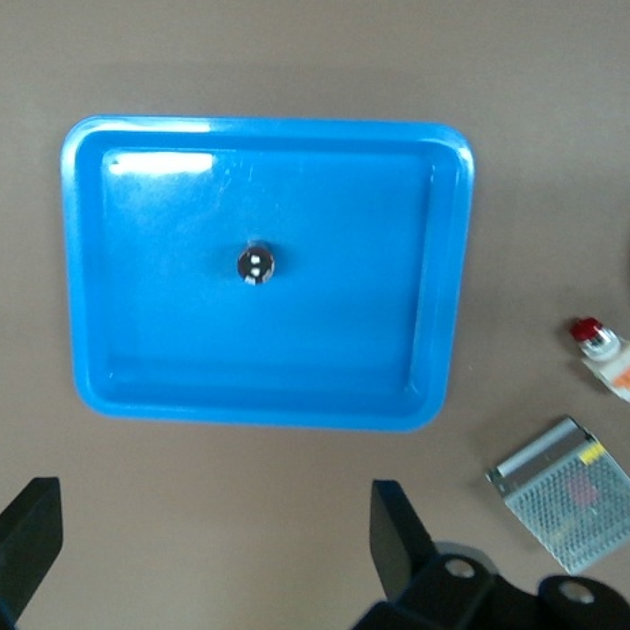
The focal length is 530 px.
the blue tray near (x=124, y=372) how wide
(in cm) Around 33.7 centimetres across.
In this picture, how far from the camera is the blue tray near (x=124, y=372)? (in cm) Roughly 50.3 centimetres.
